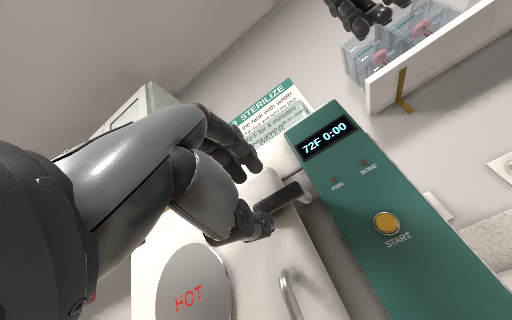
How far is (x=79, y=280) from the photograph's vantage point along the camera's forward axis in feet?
0.15

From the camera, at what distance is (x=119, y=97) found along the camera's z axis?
4.433 ft

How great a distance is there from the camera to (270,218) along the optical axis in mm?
156

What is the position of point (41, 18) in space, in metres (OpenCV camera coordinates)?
(-1.023, -0.675, 0.935)

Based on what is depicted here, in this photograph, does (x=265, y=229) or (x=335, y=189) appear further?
(x=335, y=189)

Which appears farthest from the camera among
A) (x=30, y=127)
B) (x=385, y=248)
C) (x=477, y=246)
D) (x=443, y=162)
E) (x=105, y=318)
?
(x=30, y=127)

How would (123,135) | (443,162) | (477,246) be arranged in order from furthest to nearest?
1. (443,162)
2. (477,246)
3. (123,135)

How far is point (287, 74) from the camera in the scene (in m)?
0.99

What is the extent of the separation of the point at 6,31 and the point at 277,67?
1.31 meters

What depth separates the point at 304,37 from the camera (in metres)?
1.02

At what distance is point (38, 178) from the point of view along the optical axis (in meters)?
0.04

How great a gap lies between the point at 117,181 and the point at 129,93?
1.61m

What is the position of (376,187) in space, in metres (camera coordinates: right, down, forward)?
(0.121, 0.028, 0.197)

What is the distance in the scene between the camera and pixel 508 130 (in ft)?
1.75

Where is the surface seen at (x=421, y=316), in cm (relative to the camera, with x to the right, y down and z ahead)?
(12.9, 12.2, 15.3)

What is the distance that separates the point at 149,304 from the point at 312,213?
9.62 inches

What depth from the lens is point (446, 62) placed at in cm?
62.0

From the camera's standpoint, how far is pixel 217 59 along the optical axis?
1358 millimetres

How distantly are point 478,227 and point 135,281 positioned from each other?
756 mm

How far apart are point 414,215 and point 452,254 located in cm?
3.5

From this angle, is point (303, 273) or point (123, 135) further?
point (303, 273)

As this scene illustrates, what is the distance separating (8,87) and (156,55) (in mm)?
811

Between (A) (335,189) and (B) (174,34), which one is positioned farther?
(B) (174,34)
